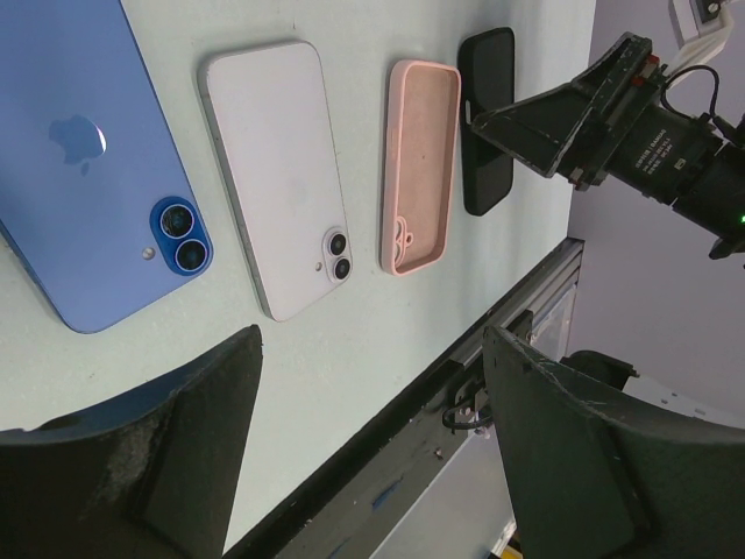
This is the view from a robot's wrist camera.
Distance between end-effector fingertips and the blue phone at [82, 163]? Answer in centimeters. Approx. 12.8 centimetres
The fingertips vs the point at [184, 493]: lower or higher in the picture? Higher
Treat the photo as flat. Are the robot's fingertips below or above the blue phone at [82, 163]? Below
